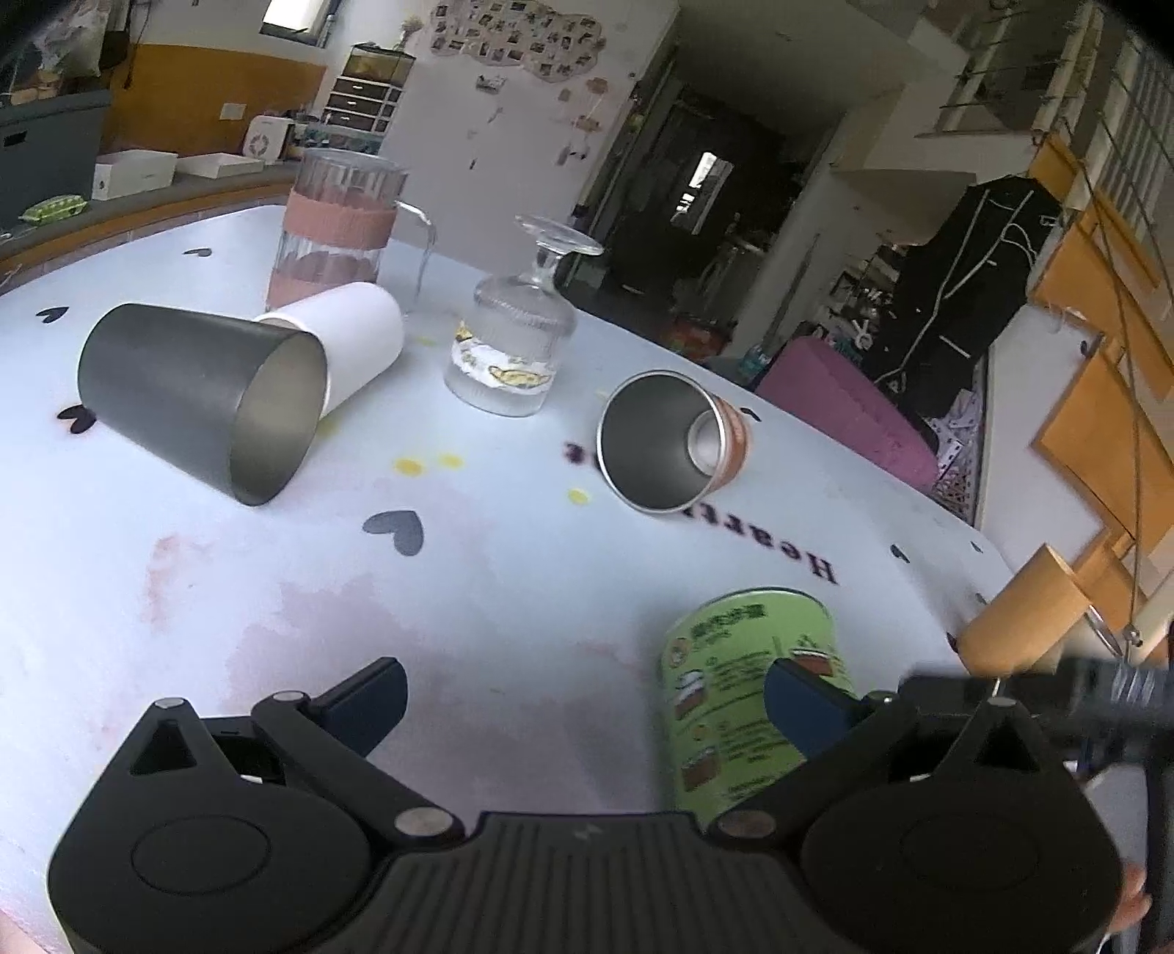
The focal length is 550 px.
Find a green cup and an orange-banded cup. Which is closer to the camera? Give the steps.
Green cup: pixel (749, 705), depth: about 16.3 cm
Orange-banded cup: pixel (672, 441), depth: about 29.5 cm
Depths: 16.3 < 29.5
Answer: green cup
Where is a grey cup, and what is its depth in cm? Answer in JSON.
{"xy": [199, 401], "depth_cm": 14.9}
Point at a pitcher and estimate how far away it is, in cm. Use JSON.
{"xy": [334, 228], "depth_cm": 24.8}
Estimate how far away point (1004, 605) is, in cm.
32.9
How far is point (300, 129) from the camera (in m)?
1.748
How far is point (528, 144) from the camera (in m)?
2.100
